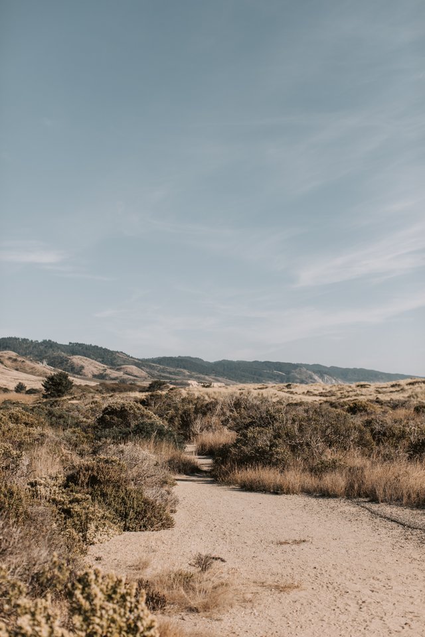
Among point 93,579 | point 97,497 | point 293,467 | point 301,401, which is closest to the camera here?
point 93,579

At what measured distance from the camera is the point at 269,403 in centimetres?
2145

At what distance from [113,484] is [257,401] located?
1762 centimetres

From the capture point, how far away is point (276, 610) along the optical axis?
448cm

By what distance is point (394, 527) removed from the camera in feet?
24.3

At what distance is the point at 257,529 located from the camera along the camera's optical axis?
24.5 ft

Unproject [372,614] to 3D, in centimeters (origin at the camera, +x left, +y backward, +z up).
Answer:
(-154, -438, -286)

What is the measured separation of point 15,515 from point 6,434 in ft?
21.4

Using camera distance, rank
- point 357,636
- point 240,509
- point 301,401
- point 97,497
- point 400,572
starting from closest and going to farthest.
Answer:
1. point 357,636
2. point 400,572
3. point 97,497
4. point 240,509
5. point 301,401

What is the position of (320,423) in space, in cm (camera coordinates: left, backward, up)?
(-342, -1442, -332)

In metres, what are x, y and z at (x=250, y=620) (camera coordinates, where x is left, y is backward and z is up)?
(-0.36, -4.26, -2.84)

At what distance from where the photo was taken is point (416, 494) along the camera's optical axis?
8.88 m

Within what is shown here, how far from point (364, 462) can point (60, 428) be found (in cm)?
1037

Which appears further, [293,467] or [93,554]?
[293,467]

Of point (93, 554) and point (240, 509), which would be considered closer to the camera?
point (93, 554)

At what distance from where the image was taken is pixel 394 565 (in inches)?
227

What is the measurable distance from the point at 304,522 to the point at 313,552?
5.25ft

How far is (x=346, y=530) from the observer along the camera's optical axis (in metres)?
7.34

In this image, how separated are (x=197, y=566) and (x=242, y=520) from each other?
2.68 meters

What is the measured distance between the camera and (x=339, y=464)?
10.9 meters

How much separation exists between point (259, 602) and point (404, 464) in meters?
6.95

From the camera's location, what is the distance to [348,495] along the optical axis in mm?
9695
